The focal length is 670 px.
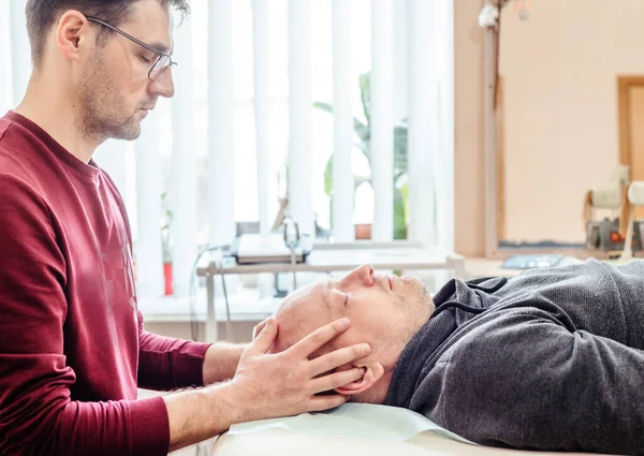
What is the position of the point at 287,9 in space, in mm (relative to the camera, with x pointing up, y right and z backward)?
(814, -130, -2488)

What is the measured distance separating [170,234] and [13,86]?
82 centimetres

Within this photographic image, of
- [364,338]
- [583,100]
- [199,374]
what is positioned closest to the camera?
[364,338]

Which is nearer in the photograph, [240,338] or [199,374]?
[199,374]

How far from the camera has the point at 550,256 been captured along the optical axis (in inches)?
90.2

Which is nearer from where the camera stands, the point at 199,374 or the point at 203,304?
the point at 199,374

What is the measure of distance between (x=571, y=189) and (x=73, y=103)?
72.4 inches

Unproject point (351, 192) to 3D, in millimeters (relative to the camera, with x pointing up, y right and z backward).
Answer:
(133, 111, -2512)

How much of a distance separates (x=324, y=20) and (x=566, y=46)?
89cm

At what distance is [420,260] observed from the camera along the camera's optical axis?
2.01 meters

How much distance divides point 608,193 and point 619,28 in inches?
23.5

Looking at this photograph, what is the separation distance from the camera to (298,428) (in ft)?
3.18

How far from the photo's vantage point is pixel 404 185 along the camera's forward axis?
2553 mm

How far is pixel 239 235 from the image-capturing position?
2.39 m

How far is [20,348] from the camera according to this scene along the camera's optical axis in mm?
935

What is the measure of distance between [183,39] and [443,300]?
165cm

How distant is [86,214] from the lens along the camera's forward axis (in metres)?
1.22

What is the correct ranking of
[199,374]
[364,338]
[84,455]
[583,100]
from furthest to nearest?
1. [583,100]
2. [199,374]
3. [364,338]
4. [84,455]

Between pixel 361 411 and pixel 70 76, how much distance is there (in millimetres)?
777

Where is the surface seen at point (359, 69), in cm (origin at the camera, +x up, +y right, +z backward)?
(60, 14, -253)

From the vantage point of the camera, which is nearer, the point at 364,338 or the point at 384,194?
the point at 364,338

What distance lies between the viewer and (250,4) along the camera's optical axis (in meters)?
2.50

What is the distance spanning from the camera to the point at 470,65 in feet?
8.27
